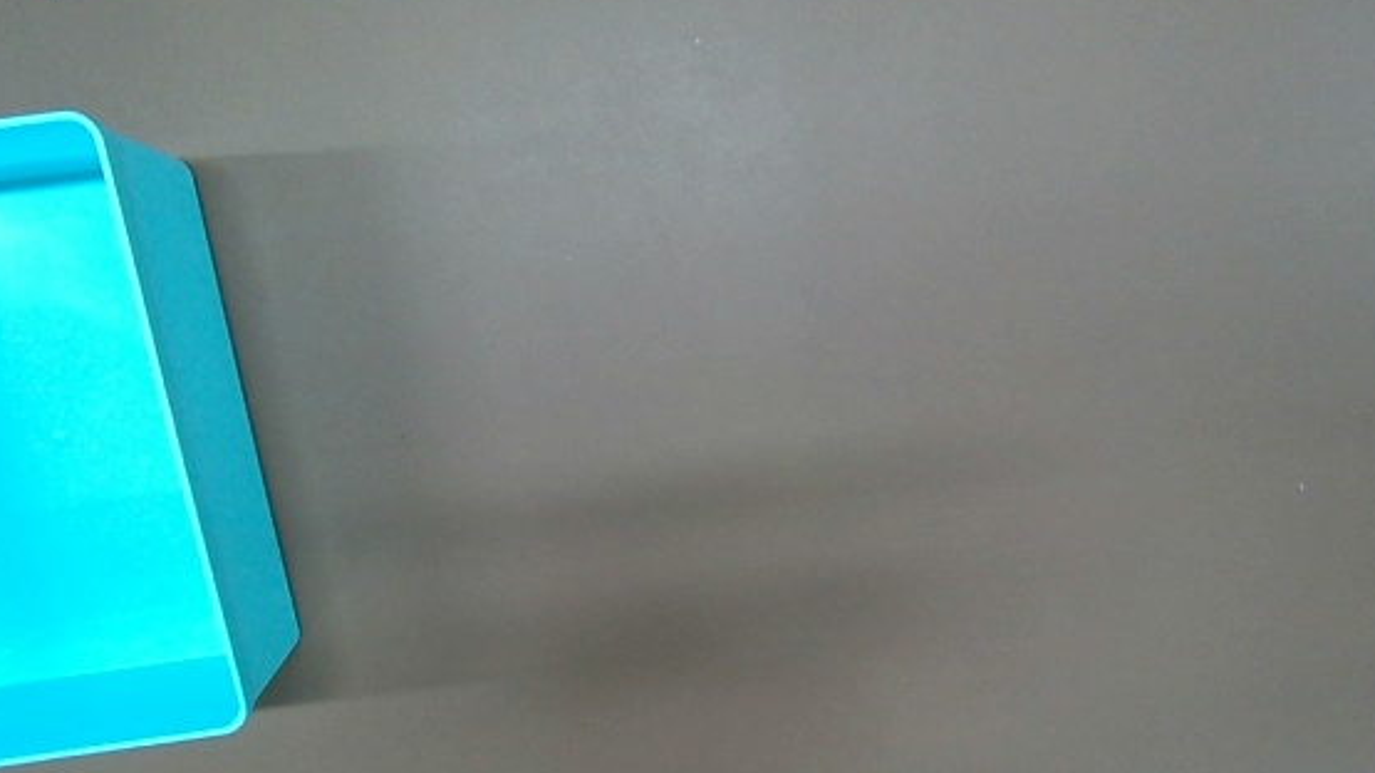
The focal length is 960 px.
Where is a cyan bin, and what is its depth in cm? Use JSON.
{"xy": [120, 600], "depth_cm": 58.7}
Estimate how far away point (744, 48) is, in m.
0.534
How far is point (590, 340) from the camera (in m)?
0.569
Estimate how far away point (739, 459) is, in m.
0.591
